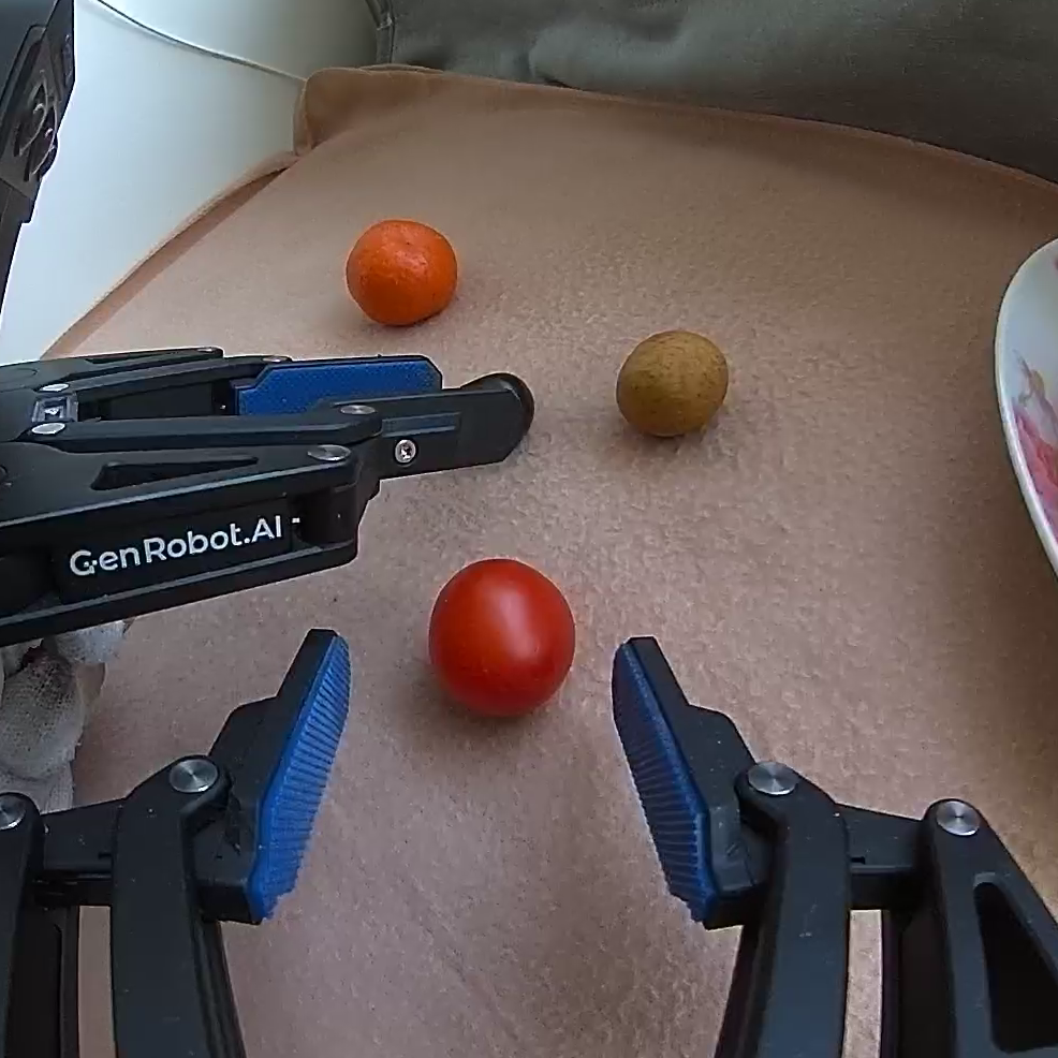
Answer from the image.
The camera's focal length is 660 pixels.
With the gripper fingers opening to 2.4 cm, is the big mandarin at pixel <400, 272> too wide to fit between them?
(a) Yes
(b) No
a

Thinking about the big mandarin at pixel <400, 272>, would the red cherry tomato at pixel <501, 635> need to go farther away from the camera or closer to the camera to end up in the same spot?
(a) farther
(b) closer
a

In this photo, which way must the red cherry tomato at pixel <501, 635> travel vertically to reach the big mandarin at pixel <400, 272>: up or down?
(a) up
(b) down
a

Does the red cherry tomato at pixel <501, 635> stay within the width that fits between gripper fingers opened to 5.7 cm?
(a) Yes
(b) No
a

